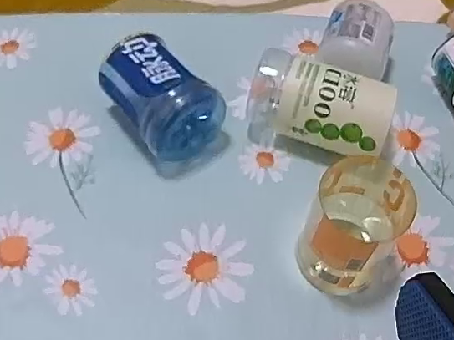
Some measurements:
Check the length of the blue bottle. Measure in cm. Round it. Estimated 10 cm.
Can you estimate how wide the blue bottle actually is in cm? Round it. About 6 cm.
Estimate depth: the blue bottle. Measure in cm. Round it. The blue bottle sits about 36 cm away.
